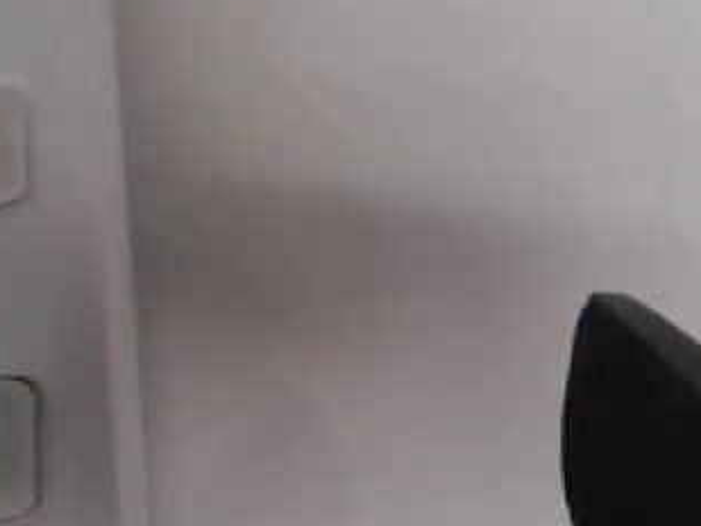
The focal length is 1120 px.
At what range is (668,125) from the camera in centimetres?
18.7

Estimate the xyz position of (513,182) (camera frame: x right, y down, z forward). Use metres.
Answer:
(0.027, -0.013, 0.185)

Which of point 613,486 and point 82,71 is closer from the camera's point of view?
point 613,486

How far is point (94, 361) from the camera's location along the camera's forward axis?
0.157 m

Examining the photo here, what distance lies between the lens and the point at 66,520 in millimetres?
152

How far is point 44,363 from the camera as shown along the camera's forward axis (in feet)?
0.511

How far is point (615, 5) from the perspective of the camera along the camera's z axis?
7.52 inches

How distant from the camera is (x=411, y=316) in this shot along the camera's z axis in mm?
180

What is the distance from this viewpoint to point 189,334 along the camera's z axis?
0.179m

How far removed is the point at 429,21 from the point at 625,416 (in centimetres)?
9.8

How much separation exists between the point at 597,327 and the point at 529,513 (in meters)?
0.069

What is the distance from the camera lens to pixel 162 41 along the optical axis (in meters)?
0.187

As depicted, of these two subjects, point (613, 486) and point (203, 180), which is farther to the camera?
point (203, 180)

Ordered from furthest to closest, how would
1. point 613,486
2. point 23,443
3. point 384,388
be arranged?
1. point 384,388
2. point 23,443
3. point 613,486

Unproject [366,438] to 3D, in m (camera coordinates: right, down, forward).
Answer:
(0.002, 0.027, 0.177)

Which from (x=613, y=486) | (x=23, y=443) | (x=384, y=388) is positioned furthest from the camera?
(x=384, y=388)

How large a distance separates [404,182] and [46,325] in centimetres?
6.2

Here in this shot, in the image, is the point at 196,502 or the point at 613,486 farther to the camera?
the point at 196,502

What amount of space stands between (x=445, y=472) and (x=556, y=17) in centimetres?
7.7

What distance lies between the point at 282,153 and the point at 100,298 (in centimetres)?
4.2

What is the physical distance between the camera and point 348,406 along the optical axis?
7.00 inches

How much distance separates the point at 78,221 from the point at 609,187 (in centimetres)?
8.5

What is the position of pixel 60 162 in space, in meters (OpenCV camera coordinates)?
(-0.043, -0.015, 0.161)
